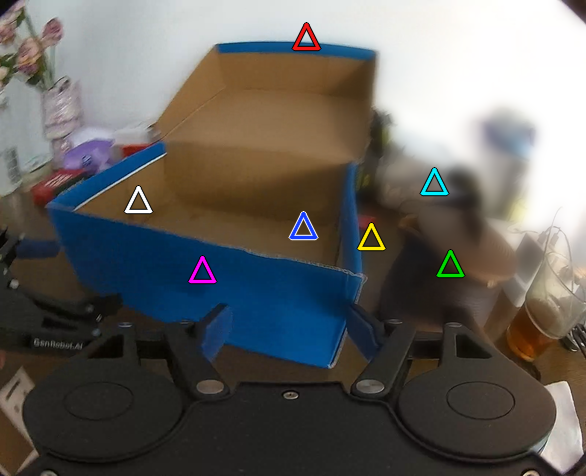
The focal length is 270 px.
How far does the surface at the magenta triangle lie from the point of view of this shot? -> 154 mm
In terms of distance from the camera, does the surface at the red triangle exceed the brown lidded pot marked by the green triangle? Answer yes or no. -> yes
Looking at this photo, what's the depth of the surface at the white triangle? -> 327 mm
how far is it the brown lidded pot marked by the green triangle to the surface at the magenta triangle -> 164 mm
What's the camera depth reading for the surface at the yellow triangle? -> 377 mm
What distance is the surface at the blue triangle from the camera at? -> 368 mm
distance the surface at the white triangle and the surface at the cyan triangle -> 443 mm
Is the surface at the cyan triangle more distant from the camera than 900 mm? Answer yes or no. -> no
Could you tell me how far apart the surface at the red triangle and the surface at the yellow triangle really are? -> 375 mm
